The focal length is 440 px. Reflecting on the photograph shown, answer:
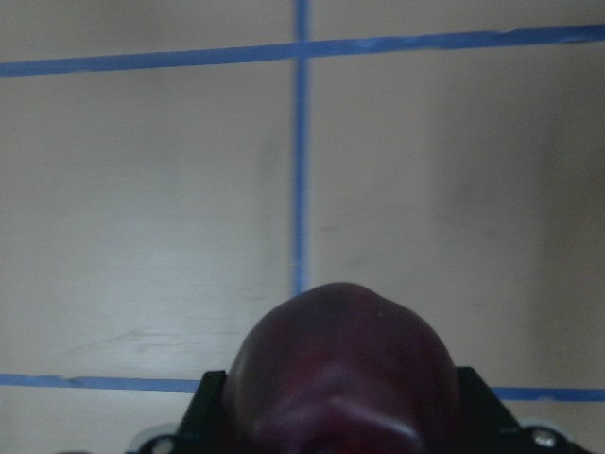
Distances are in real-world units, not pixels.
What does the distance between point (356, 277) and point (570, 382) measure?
165 mm

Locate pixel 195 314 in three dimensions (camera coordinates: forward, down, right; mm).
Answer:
(322, 67, -83)

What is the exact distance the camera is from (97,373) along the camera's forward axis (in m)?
0.338

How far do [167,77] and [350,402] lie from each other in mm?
251

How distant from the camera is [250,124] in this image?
11.66 inches

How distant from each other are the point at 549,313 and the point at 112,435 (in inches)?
13.43

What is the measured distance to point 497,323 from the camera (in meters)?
0.301

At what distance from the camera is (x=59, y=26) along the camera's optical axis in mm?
299

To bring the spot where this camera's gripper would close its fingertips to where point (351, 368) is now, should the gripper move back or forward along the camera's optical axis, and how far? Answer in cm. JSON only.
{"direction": "back", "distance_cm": 2.5}

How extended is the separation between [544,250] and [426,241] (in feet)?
0.251

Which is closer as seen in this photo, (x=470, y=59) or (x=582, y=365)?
(x=470, y=59)

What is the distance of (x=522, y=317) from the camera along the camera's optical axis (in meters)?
0.298

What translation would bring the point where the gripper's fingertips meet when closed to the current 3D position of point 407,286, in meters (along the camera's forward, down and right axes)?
(0.143, -0.017, 0.058)

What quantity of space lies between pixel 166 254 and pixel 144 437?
0.489ft

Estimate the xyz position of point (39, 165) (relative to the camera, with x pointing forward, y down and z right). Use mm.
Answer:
(317, -42, -196)

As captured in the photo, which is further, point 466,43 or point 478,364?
point 478,364

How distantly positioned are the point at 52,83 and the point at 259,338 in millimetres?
262

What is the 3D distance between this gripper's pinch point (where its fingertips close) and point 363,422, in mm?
32

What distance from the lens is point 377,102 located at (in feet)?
0.937

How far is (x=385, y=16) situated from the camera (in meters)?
0.277

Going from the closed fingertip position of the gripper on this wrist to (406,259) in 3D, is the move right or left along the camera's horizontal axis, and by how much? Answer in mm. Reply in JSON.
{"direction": "right", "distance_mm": 56}

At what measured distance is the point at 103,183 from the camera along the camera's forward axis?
314 mm

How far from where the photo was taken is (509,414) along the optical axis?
0.118 meters

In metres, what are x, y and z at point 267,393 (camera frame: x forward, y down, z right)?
(0.134, 0.052, -0.013)
